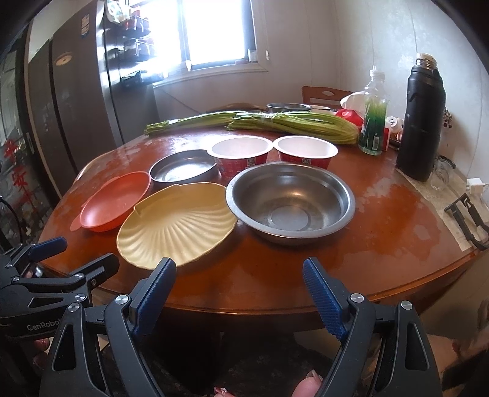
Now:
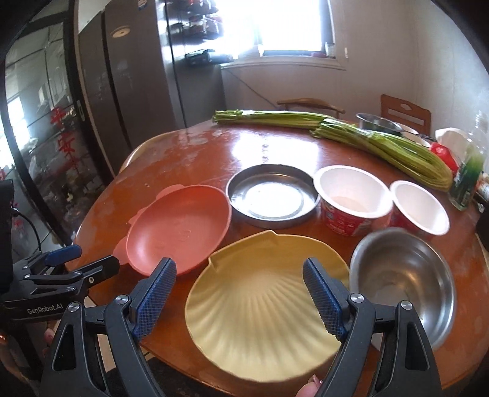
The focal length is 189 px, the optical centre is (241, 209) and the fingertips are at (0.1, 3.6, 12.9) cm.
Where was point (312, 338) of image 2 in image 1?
[205, 242]
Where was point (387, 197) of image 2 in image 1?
[269, 145]
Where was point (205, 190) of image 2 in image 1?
[135, 174]
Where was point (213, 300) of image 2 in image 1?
[139, 234]
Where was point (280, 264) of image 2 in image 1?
[187, 206]
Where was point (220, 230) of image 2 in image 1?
[142, 193]
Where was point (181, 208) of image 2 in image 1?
[119, 191]
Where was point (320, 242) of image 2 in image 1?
[211, 183]
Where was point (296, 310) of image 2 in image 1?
[196, 229]
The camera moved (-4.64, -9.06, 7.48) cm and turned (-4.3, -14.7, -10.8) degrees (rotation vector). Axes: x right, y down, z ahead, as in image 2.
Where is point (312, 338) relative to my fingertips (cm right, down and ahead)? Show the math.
In image 1: (205, 242)
Lens distortion: too large to triangulate
Depth by eye ≈ 12.4 cm
Right of the camera ≈ 6.0 cm
Down from the camera ≈ 11.0 cm
From the fingertips = (right, down, depth) - fingertips = (6.0, 11.0, 12.4) - (0.1, 3.6, 12.9) = (5.9, 7.4, -0.5) cm
If I closed now, would that point be between the fingertips? no
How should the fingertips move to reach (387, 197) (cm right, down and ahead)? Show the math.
In image 1: (269, 145)
Lens distortion: noticeable, but triangulation still works here
Without the rotation = (269, 145) rotated by (4.3, 14.7, 10.8) degrees = (338, 135)
Parallax in y = 135 - 197 = -62 px
Pixels from centre = 135 - 209 = -74 px
Depth = (focal length × move down - pixels from centre × move ahead) / parallax = (189 × (-9.06) - (-74) × 7.48) / (-62) = (-1712.34 - (-553.52)) / (-62) = -1158.82 / (-62) = 18.7 cm
Right of the camera ≈ 18.6 cm
Down from the camera ≈ -1.5 cm
From the fingertips = (right, down, depth) - fingertips = (18.6, -1.5, 18.7) - (0.1, 3.6, 12.9) = (18.5, -5.1, 5.8) cm
If I closed now, would that point be between the fingertips? no
